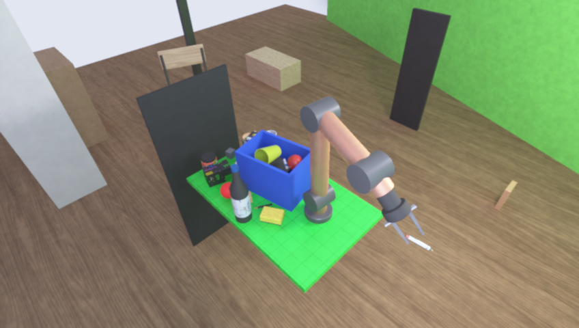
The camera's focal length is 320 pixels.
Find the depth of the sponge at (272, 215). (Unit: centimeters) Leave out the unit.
140
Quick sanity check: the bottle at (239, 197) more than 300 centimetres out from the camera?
no
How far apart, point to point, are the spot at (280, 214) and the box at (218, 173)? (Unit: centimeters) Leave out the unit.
38
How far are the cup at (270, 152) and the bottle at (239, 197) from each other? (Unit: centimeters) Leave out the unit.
25
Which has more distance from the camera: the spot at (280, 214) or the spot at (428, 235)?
spot at (428, 235)
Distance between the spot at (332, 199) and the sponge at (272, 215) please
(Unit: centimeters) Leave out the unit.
27
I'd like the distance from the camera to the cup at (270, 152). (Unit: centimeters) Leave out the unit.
142
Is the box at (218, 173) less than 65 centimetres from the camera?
no
